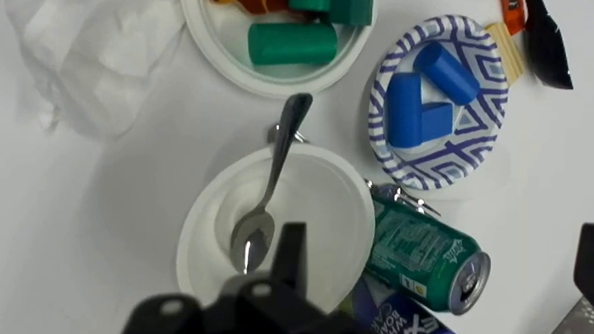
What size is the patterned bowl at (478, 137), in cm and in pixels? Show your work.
Actual size ≈ 15.2 cm
Edges: (416, 189), (459, 15)
Size in pixels = √((459 - 416)² + (189 - 15)²) = 179 px
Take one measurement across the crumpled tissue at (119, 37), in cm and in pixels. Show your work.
Actual size ≈ 10.1 cm
Edges: (23, 60), (183, 23)
Size in pixels = √((183 - 23)² + (60 - 23)²) = 164 px
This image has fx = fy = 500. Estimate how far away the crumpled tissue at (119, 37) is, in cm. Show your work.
Distance = focal length · actual size / size in pixels = 500 · 10.1 / 164 = 30.8 cm
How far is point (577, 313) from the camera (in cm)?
68.1
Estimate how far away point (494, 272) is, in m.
0.598
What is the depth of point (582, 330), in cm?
66.6
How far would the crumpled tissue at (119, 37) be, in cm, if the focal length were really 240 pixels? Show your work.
Distance = focal length · actual size / size in pixels = 240 · 10.1 / 164 = 14.8 cm
